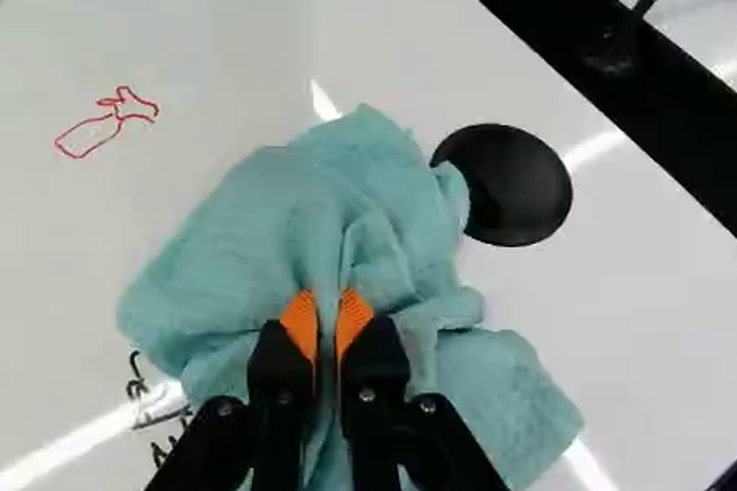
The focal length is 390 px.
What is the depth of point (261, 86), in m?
0.29
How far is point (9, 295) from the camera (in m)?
0.23
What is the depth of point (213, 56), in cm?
29.9
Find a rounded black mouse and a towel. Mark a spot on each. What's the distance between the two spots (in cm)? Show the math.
Rounded black mouse: at (520, 187), depth ≈ 24.9 cm
Towel: at (340, 208), depth ≈ 21.7 cm
Gap across the image ≈ 11.6 cm
Depth gap = 24.9 - 21.7 = 3.2 cm
Distance = √(gap across the image² + depth gap²) = √(11.6² + 3.2²) = 12.0 cm
